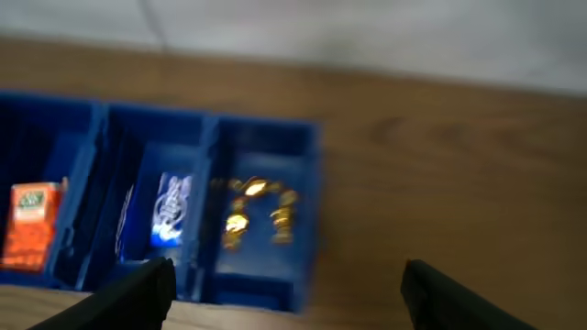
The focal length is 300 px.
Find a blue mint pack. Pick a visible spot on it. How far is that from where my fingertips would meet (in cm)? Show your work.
Where the fingertips would meet: pixel (292, 260), depth ≈ 9.9 cm
Blue mint pack: pixel (170, 210), depth ≈ 29.6 cm
Ahead = object depth - fingertip depth = 29.6 - 9.9 = 19.7 cm
Right of the fingertips ≈ -12.0 cm
Down from the fingertips ≈ 1.1 cm
Distance = √(ahead² + right² + down²) = √(19.7² + (-12.0)² + 1.1²) = 23.1 cm
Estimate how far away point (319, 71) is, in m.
0.395
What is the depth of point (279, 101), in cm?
37.7
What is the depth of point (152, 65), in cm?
38.1
